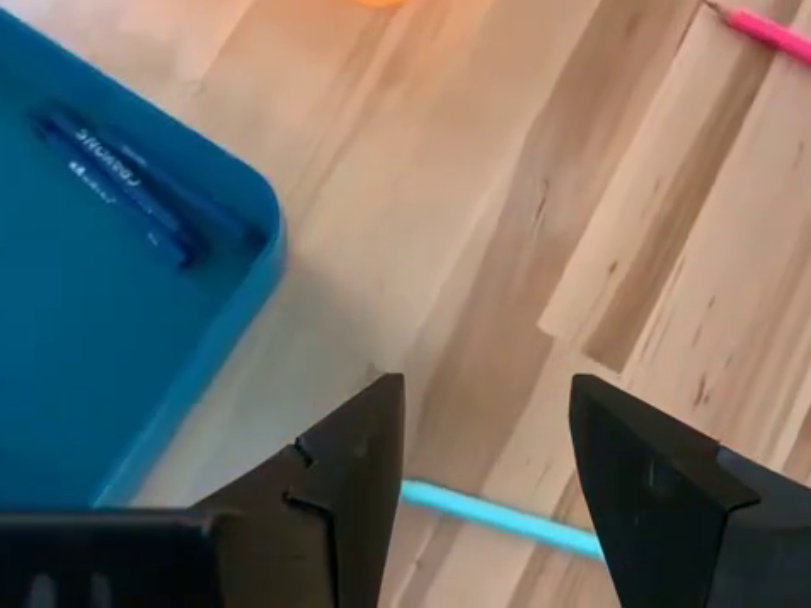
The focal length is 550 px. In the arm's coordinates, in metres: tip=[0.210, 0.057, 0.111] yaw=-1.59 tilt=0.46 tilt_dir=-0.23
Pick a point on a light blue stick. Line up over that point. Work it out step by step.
Light blue stick: at (493, 518)
Where the gripper would land: (441, 382)
Offset right in the image ≈ 0.021 m
Offset up in the image ≈ -0.058 m
Image right, in the arm's axes = (cos(yaw), sin(yaw)) = (cos(-1.59), sin(-1.59)) = (-0.019, -1.000)
Image up, in the arm's axes = (-sin(yaw), cos(yaw)) = (1.000, -0.019)
Move = offset right * image right + offset up * image up = 0.021 * (-0.019, -1.000) + (-0.058) * (1.000, -0.019) = (-0.058, -0.020) m
New position = tip + move = (0.210, 0.057) + (-0.058, -0.020) = (0.152, 0.037) m
Distance to move = sqrt((-0.058)^2 + (-0.020)^2) = 0.061 m
Lined up to begin with (within 0.02 m)? 0.061 >= 0.02, so no
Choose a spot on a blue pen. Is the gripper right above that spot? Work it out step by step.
Blue pen: at (137, 174)
Where the gripper would land: (441, 382)
Offset right in the image ≈ -0.128 m
Offset up in the image ≈ 0.088 m
Image right, in the arm's axes = (cos(yaw), sin(yaw)) = (cos(-1.59), sin(-1.59)) = (-0.019, -1.000)
Image up, in the arm's axes = (-sin(yaw), cos(yaw)) = (1.000, -0.019)
Move = offset right * image right + offset up * image up = -0.128 * (-0.019, -1.000) + 0.088 * (1.000, -0.019) = (0.090, 0.126) m
New position = tip + move = (0.210, 0.057) + (0.090, 0.126) = (0.300, 0.183) m
Distance to move = sqrt(0.090^2 + 0.126^2) = 0.155 m
Lined up (within 0.02 m)? 0.155 >= 0.02, so no
